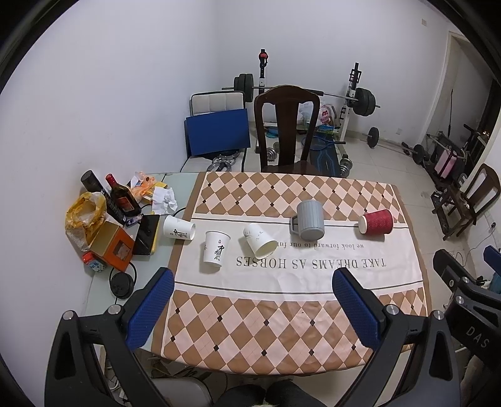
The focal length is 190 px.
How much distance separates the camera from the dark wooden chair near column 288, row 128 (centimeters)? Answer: About 113.5 centimeters from the camera.
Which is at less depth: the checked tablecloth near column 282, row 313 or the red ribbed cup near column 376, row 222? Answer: The nearer one is the checked tablecloth.
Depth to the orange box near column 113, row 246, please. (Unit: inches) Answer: Looks like 18.3 inches.
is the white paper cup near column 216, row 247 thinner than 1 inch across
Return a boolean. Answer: false
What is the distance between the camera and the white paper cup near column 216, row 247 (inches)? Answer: The depth is 20.4 inches.
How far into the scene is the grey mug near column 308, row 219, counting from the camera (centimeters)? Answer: The depth is 54.6 centimeters.
